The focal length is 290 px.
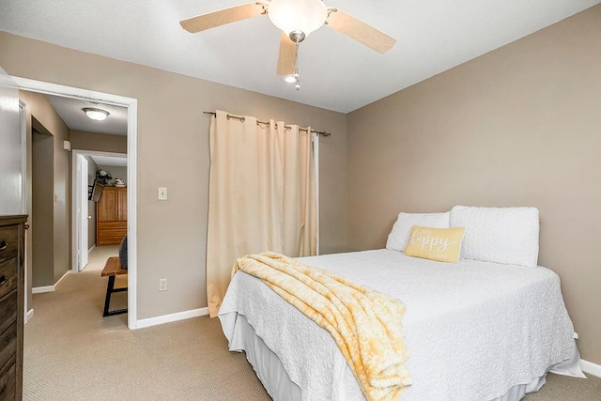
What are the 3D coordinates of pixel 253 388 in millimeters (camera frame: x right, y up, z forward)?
(-294, -1166, 1770)

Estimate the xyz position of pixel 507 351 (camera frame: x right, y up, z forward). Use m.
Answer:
(1.08, -0.79, 1.49)

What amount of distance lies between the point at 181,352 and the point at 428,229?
7.33 ft

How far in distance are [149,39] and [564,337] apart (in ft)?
11.9

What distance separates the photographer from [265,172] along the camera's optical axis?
326cm

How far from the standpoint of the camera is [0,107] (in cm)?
193

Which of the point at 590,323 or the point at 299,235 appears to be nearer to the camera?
the point at 590,323

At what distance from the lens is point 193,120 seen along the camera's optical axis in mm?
2932

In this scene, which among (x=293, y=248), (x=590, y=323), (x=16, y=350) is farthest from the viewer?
(x=293, y=248)

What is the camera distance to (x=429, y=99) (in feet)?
9.55

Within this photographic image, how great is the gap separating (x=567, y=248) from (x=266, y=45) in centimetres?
270

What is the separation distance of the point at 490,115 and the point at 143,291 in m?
3.48

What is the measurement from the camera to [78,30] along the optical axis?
2.12 m

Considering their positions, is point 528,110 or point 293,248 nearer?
point 528,110

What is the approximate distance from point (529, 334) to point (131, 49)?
3464 millimetres

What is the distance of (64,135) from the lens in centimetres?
427

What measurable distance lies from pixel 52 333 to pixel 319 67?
341cm

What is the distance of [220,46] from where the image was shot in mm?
2338

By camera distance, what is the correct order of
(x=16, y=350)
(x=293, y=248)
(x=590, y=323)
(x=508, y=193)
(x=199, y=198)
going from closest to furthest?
(x=16, y=350)
(x=590, y=323)
(x=508, y=193)
(x=199, y=198)
(x=293, y=248)

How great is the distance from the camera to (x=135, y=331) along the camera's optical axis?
2572 mm

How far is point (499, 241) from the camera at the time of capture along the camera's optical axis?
207 centimetres

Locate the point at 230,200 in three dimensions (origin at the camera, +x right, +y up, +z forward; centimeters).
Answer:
(-75, 0, 307)

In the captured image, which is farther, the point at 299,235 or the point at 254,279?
the point at 299,235
